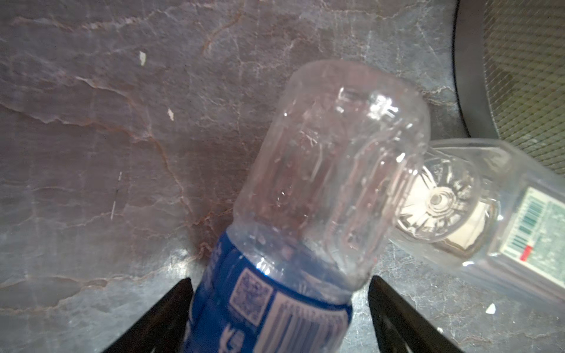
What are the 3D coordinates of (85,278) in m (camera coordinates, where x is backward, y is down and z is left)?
(-0.109, 0.053, 0.107)

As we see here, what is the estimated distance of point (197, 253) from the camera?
11.7cm

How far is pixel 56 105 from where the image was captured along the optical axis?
99 mm

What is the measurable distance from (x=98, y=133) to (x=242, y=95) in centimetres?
7.7

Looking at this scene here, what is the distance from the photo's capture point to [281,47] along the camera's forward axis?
0.371ft

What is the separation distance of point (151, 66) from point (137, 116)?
25 millimetres

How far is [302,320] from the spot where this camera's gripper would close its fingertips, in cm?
2.7

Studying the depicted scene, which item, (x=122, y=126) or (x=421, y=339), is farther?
(x=122, y=126)

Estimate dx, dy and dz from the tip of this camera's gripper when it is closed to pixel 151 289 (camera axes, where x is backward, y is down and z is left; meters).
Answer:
(-0.021, 0.011, 0.074)

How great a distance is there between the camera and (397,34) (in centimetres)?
12.3

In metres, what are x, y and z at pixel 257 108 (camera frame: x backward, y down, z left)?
(-0.114, -0.036, 0.013)

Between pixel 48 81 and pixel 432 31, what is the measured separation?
21.7 cm

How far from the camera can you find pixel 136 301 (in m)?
0.114

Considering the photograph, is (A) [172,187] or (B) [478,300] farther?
(B) [478,300]

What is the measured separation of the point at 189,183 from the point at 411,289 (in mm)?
166

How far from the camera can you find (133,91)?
10.4 centimetres

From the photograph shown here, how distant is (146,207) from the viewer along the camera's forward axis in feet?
0.361

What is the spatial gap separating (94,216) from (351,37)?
17.3 centimetres

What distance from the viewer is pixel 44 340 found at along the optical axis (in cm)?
10.9

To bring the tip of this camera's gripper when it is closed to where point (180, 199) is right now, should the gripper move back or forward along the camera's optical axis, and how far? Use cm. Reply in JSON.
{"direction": "forward", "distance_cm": 1.8}

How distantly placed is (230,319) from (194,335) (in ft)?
0.056

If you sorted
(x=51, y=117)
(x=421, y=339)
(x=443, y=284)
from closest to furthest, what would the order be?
(x=421, y=339) → (x=51, y=117) → (x=443, y=284)

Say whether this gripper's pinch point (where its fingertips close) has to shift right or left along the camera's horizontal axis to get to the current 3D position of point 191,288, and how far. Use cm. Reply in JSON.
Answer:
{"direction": "left", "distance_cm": 4.1}

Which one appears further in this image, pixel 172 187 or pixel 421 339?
pixel 172 187

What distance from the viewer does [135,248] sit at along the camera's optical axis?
11.1 cm

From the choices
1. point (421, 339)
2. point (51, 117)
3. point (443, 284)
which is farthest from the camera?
point (443, 284)

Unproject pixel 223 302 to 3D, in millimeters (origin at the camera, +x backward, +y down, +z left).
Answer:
(-69, 42, 20)
